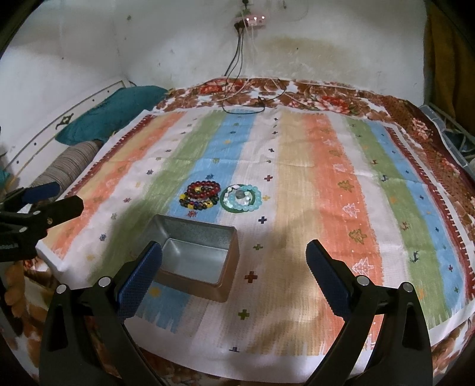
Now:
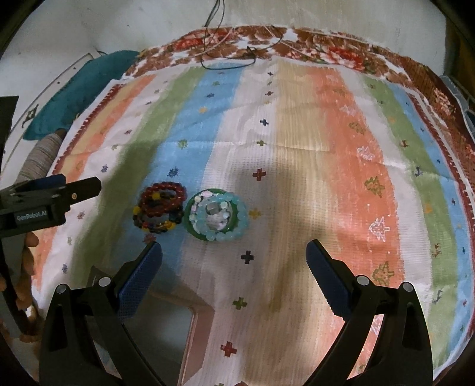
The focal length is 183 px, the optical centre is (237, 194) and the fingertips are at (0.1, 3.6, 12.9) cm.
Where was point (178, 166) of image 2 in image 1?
[212, 173]
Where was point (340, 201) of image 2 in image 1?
[320, 193]
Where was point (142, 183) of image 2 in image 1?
[185, 181]
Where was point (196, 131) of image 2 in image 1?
[224, 153]
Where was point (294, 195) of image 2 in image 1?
[290, 188]
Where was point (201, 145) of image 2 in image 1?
[229, 161]
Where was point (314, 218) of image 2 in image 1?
[303, 201]
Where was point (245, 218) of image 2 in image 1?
[260, 199]
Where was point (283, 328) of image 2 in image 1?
[289, 261]
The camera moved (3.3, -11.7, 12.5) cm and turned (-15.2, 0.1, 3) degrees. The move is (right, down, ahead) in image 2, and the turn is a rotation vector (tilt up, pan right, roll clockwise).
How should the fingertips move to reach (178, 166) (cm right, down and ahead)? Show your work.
In image 1: (212, 173)
Lens distortion: small
Corrected for the turn = (212, 173) rotated by (15.2, -0.1, -3) degrees = (207, 123)
Shift in y = 123 - 166 = -43 px
Pixels from centre = 123 - 194 = -71 px
Depth = (focal length · move down - pixels from centre · move ahead) / shift = (183 · (-11.7) - (-71) · 12.5) / (-43) = (-2141.1 - (-887.5)) / (-43) = -1253.6 / (-43) = 29.2 cm
Right of the camera ≈ -9.8 cm
Down from the camera ≈ -4.6 cm
From the fingertips = (right, down, depth) - fingertips = (-9.8, -4.6, 29.2) - (0.1, 3.6, 12.9) = (-9.9, -8.2, 16.3) cm
Is that point where the fingertips would close? no
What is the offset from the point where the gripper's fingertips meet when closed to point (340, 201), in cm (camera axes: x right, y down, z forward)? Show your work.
In image 1: (320, 193)
Lens distortion: large, but it mostly cancels out here
Corrected for the turn = (320, 193) rotated by (15.2, -0.1, -3) degrees = (322, 139)
Shift in y = 139 - 201 = -62 px
Pixels from centre = 139 - 194 = -55 px
Depth = (focal length · move down - pixels from centre · move ahead) / shift = (183 · (-11.7) - (-55) · 12.5) / (-62) = (-2141.1 - (-687.5)) / (-62) = -1453.6 / (-62) = 23.4 cm
Right of the camera ≈ 14.8 cm
Down from the camera ≈ 1.1 cm
From the fingertips = (right, down, depth) - fingertips = (14.8, 1.1, 23.4) - (0.1, 3.6, 12.9) = (14.7, -2.5, 10.5) cm
Is that point where the fingertips would close? no
